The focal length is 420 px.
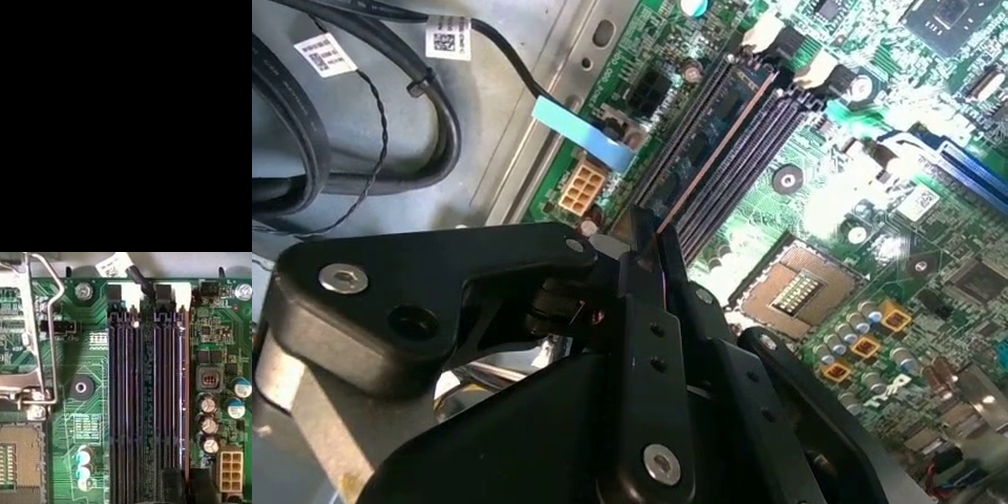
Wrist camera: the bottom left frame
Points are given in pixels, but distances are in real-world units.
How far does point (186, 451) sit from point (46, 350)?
7.6cm

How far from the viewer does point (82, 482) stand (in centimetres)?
19.7

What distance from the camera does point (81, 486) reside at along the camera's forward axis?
197 millimetres

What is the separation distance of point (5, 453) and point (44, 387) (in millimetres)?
39

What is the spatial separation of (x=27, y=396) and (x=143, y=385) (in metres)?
0.05

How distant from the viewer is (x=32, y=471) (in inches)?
7.68

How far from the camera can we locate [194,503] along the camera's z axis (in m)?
0.13

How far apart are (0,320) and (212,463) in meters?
0.12

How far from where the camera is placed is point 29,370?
0.19 metres

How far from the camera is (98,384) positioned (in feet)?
0.63

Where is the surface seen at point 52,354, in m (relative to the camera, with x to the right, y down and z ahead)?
(-0.031, -0.010, 0.179)

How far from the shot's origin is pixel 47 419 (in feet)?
0.64

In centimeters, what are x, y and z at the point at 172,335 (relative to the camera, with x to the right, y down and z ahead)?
(2.0, -1.8, 17.9)

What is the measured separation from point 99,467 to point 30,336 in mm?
68

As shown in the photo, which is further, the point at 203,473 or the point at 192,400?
the point at 192,400

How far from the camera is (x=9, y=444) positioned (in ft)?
0.64

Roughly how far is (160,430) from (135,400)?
0.02m

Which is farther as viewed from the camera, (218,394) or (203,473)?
(218,394)

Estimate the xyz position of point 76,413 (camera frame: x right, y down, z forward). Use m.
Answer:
(-0.023, 0.016, 0.194)

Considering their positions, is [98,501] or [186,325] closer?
[186,325]

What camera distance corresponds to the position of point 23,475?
0.643 feet
